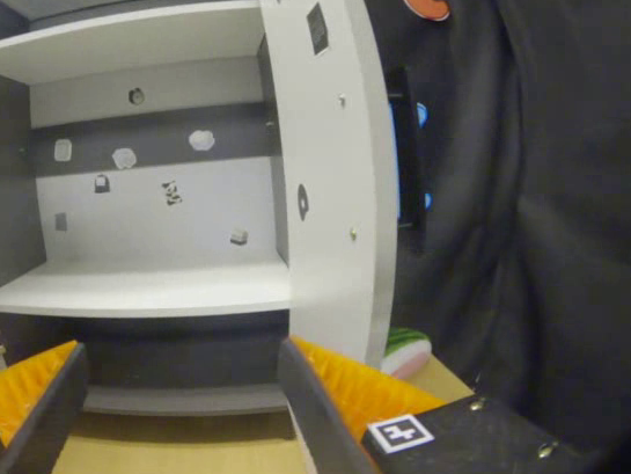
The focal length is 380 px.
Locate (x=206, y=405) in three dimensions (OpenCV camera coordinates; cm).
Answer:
(-16.7, 35.3, 59.9)

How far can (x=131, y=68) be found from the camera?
0.593m

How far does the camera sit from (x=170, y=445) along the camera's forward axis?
520mm

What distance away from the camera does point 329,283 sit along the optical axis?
0.334 metres

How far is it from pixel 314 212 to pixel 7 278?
54.8 centimetres

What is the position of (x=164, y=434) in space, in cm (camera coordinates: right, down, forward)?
(-22.7, 41.5, 54.8)

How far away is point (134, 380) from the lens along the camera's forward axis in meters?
0.625

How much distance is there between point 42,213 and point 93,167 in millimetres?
172

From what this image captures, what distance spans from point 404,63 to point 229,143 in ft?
1.705

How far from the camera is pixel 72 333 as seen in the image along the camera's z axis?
702 millimetres

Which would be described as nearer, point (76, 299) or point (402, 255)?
point (76, 299)

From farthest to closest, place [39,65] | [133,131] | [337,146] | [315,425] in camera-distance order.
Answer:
1. [133,131]
2. [39,65]
3. [337,146]
4. [315,425]

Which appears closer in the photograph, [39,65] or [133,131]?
[39,65]

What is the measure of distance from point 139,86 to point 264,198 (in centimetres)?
37.1

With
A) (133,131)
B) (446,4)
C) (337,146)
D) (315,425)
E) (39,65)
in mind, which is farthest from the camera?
(446,4)

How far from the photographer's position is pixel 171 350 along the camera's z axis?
0.730 m

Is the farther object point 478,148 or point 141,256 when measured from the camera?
point 478,148

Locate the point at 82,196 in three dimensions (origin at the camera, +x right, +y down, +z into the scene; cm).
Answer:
(-47.6, -8.9, 65.1)

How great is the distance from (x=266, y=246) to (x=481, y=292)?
0.745m

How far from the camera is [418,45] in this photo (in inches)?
33.05

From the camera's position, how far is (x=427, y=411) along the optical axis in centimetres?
9.4

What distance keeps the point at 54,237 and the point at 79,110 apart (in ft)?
1.060

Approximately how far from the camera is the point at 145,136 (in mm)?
656
